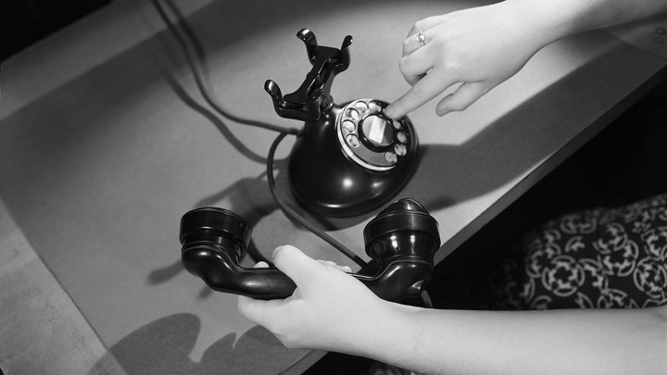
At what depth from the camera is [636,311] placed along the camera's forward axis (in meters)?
0.61

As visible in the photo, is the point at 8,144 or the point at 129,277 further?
the point at 8,144

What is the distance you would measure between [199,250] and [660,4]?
624 millimetres

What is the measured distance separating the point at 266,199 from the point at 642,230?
0.50 meters

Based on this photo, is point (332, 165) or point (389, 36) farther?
point (389, 36)

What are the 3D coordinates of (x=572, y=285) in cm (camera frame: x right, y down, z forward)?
(31, 13, 84)

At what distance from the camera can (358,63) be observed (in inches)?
34.3

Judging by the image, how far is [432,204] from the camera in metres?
0.72

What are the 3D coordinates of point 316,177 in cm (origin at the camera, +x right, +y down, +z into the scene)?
(-2, -1, 72)

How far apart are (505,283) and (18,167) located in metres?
0.68

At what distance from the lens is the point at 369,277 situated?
24.9 inches

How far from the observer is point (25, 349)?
677 mm

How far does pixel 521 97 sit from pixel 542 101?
0.03 meters

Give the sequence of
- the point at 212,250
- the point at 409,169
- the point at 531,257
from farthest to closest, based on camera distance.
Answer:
the point at 531,257 > the point at 409,169 > the point at 212,250

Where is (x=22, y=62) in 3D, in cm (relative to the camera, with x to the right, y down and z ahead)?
(-46, -19, 96)

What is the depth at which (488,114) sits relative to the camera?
788 millimetres

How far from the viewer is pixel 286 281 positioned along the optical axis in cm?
62

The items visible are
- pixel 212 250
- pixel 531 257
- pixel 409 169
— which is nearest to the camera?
pixel 212 250

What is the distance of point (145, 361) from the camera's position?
65cm

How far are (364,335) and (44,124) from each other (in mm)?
554

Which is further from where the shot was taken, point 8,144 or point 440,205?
point 8,144

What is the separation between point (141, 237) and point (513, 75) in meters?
0.49

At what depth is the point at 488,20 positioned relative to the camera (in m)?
0.73
